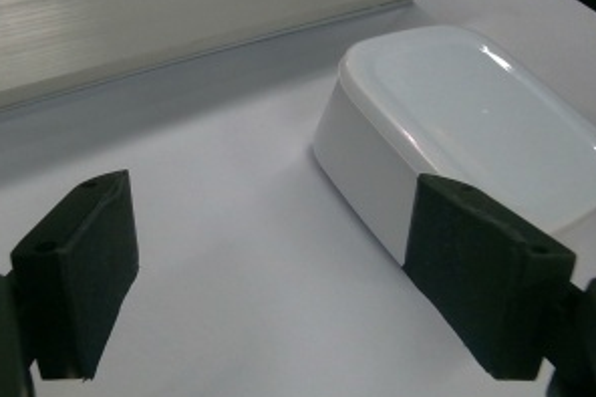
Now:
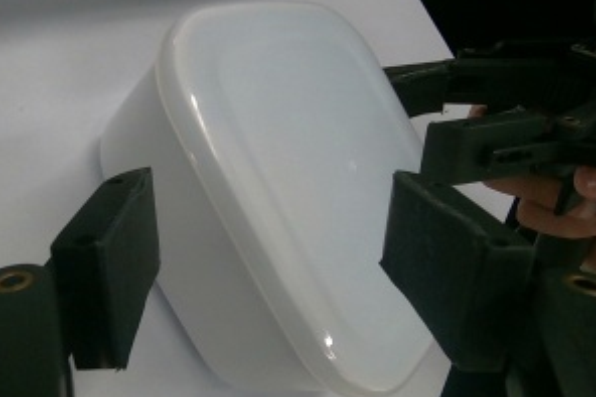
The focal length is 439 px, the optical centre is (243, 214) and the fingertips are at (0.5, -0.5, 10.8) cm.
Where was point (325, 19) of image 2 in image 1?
[452, 31]
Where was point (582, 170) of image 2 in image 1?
out of view
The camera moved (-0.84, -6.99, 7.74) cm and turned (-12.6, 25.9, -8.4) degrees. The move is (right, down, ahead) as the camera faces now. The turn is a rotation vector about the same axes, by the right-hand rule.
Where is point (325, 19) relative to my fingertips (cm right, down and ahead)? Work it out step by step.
Match in image 1: (452, 31)
Lens distortion: small
Without the rotation = (452, 31) rotated by (12.6, -25.9, 8.4) degrees = (280, -46)
Disparity in y = -46 - 19 = -65 px
Pixels from centre = -46 - 214 = -260 px
Depth = (focal length * move down - pixels from centre * move ahead) / disparity = (439 * (-6.99) - (-260) * 7.74) / (-65) = (-3068.61 - (-2012.4)) / (-65) = -1056.21 / (-65) = 16.2 cm
Right of the camera = (x - centre x) * depth / focal length = (325 - 243) * 16.2 / 439 = 3.0 cm
Down from the camera = (y - centre y) * depth / focal length = (19 - 214) * 16.2 / 439 = -7.2 cm
Offset = (right, down, depth) - fingertips = (3.0, -7.2, 16.2) - (0.5, -0.5, 10.8) = (2.5, -6.7, 5.4) cm
Would the fingertips close on that exact spot? no
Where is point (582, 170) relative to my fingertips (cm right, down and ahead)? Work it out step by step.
Match in image 1: out of view, so can't triangulate
Depth by eye: about 16.6 cm
Right of the camera: about 13.0 cm
Down from the camera: about -1.7 cm
Offset = (right, down, depth) - fingertips = (13.0, -1.7, 16.6) - (0.5, -0.5, 10.8) = (12.5, -1.2, 5.8) cm
Would the fingertips close on that exact spot? no
